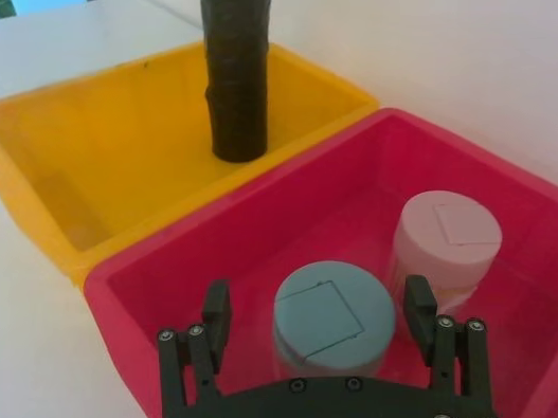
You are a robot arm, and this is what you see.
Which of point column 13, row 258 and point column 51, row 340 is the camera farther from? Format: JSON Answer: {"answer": "point column 13, row 258"}
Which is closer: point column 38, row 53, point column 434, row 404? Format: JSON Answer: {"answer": "point column 434, row 404"}
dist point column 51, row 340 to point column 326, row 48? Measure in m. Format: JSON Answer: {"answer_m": 0.339}
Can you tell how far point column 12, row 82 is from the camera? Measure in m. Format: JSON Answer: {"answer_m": 0.501}
